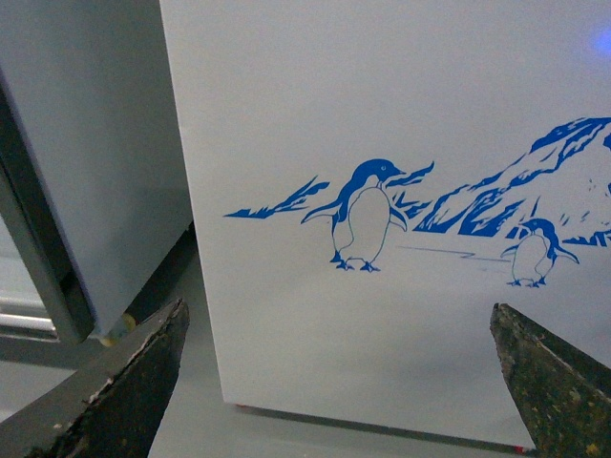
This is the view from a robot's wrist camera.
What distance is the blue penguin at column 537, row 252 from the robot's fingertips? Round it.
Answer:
31 centimetres away.
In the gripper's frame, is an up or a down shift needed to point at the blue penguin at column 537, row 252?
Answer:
Go down.
